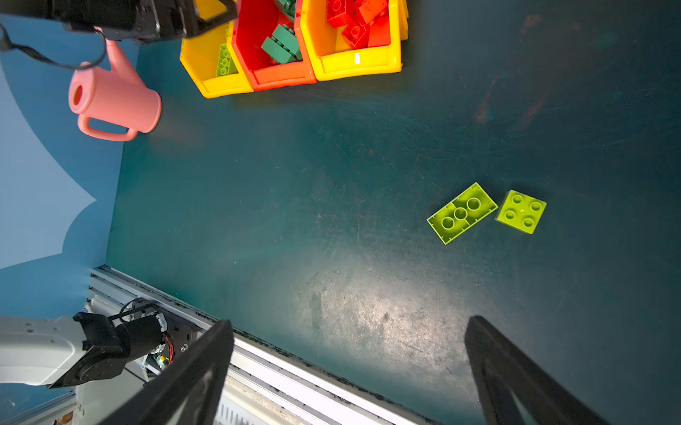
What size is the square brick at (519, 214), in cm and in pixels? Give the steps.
Real span ≈ 3.3 cm
Edge pixels: (514, 227), (528, 196)
Apparent span = √((528 - 514)² + (227 - 196)²) = 34 px
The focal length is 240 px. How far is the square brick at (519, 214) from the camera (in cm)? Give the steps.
Depth = focal length · real span / apparent span = 240 · 3.3 / 34 = 23.3 cm
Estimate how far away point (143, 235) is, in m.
0.524
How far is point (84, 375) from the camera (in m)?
0.335
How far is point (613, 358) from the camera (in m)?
0.218
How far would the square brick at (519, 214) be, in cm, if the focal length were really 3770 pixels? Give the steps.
Depth = focal length · real span / apparent span = 3770 · 3.3 / 34 = 365.9 cm
